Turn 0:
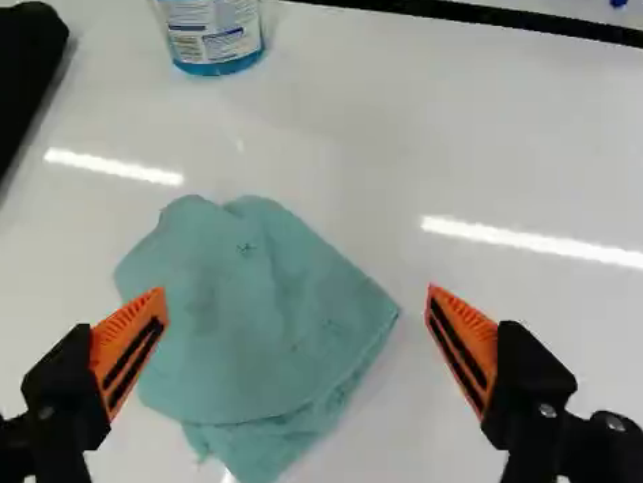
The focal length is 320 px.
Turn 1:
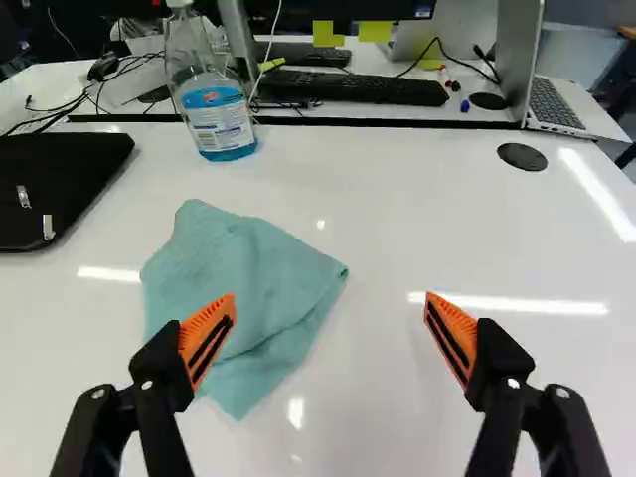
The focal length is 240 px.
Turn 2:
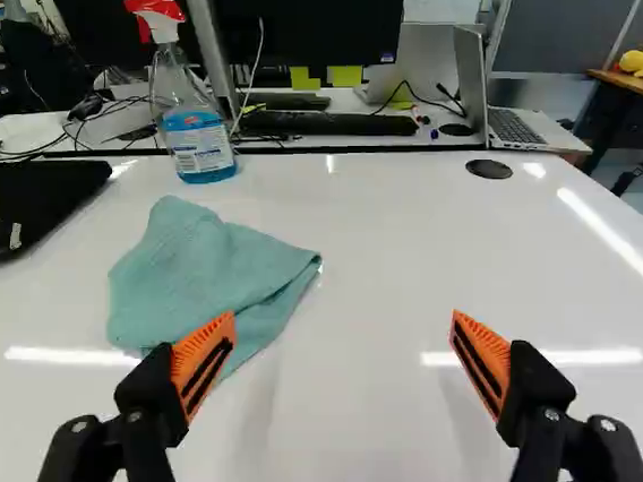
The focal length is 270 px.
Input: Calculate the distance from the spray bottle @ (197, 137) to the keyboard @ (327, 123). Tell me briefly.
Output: 322 millimetres or so.
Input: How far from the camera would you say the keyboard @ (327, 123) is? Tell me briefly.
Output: Around 688 millimetres.
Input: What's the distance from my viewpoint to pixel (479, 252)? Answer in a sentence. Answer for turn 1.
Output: The camera is 318 millimetres from pixel (479, 252).
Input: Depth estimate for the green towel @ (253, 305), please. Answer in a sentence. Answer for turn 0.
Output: That's 258 millimetres.
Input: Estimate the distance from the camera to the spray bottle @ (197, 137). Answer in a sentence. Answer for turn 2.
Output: I'd estimate 489 millimetres.
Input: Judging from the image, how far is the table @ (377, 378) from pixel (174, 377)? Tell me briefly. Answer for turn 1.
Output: approx 177 millimetres
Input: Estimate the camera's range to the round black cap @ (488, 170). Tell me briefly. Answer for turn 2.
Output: About 534 millimetres.
